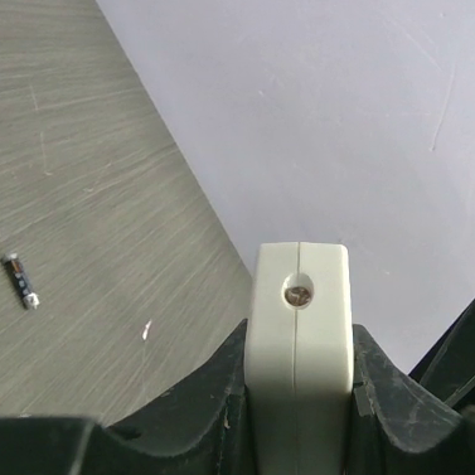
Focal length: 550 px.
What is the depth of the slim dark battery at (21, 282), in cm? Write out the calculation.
True size: about 4.4 cm
Edge pixels: (7, 254), (34, 307)
Size in the image = sqrt((34 - 7)^2 + (307 - 254)^2) = 59 px
Distance from the camera = focal length * true size / size in the image = 550 * 4.4 / 59 = 41.0 cm
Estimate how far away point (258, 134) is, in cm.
74.7
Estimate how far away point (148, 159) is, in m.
0.657
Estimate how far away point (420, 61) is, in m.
0.693
